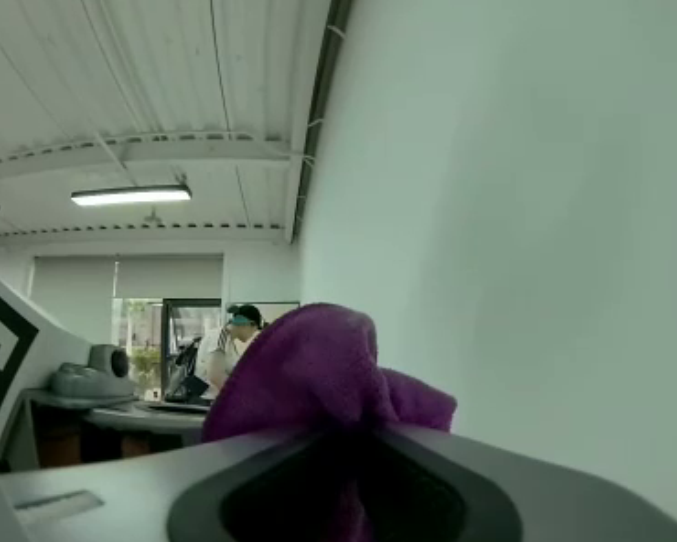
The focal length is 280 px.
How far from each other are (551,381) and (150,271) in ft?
16.166

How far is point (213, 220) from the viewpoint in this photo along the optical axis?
3.815 metres

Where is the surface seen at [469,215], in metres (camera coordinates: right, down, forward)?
(0.183, -0.081, 0.361)

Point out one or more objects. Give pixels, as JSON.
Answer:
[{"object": "cloth", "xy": [311, 368]}]

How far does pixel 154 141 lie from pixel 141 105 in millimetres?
423

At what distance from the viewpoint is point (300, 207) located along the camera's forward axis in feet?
10.796

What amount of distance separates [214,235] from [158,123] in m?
2.286

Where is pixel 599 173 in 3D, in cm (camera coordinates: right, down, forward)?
(22.0, -8.8, 17.2)

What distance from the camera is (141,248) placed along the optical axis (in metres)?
3.896

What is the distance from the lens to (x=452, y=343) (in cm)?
39.8

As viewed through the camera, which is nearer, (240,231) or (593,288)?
(593,288)

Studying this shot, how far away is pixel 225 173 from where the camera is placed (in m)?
2.732

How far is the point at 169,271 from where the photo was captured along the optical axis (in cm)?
403.6

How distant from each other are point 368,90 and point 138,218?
13.172 ft

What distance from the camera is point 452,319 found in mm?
399

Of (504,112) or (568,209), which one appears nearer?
(568,209)

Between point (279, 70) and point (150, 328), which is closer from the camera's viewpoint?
point (279, 70)

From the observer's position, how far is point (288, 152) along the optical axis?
2.265 m
